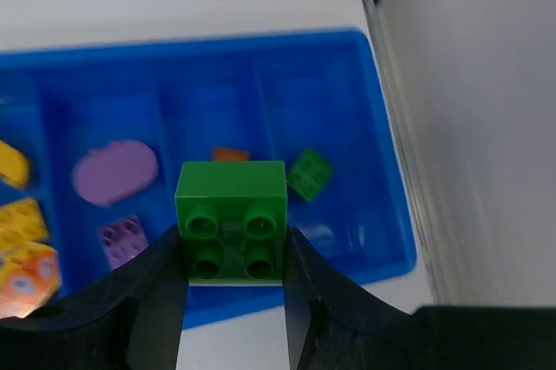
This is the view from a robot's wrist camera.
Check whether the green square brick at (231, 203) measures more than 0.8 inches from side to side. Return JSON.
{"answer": true}
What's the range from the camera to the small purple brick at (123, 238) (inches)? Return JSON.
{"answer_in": 13.1}
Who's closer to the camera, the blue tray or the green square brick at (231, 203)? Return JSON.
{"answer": "green square brick"}
